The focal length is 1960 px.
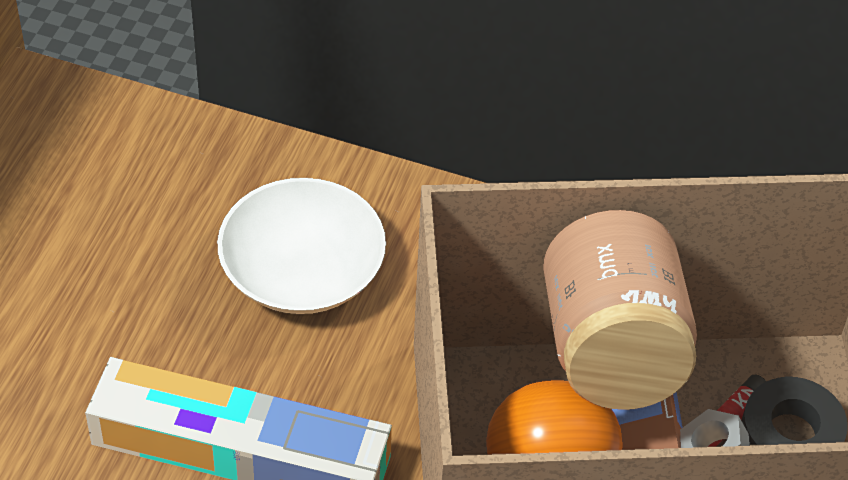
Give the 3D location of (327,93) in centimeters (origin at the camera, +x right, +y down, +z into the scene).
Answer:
(-9.6, -14.5, 194.2)

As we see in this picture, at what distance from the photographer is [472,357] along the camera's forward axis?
52.13 inches

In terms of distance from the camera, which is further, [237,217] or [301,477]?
[237,217]

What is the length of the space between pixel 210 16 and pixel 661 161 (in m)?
0.46

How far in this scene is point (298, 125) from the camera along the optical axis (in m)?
2.00

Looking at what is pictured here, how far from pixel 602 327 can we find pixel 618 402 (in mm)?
64

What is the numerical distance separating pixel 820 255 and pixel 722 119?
1.713 ft

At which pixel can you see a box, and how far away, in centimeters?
(230,429), 123.9 centimeters

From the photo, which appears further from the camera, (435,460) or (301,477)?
(301,477)

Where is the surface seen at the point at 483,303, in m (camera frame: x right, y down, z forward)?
(0.039, 0.042, 1.291)

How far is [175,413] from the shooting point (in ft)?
4.09

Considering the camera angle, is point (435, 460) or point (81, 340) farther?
point (81, 340)

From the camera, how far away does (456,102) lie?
1886 millimetres

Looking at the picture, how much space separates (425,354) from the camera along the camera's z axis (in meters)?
1.21

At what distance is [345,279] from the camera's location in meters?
1.36

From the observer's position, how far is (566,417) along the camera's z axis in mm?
1169

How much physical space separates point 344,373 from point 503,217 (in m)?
0.17

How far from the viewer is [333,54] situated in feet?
6.21
